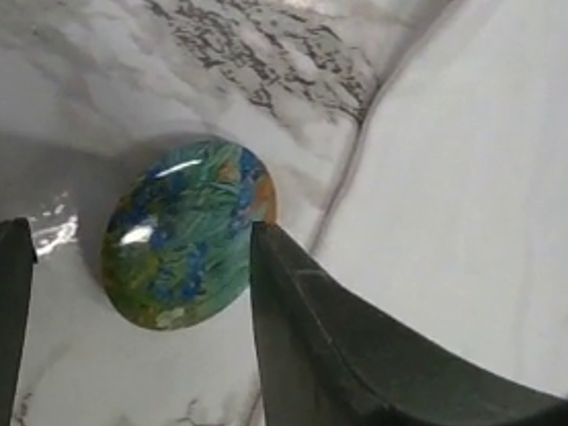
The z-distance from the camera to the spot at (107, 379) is 177 millimetres.
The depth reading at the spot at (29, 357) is 164 millimetres.
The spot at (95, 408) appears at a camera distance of 178 millimetres.
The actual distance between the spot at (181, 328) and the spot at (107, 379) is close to 20 millimetres.
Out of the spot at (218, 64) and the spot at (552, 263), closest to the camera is the spot at (218, 64).
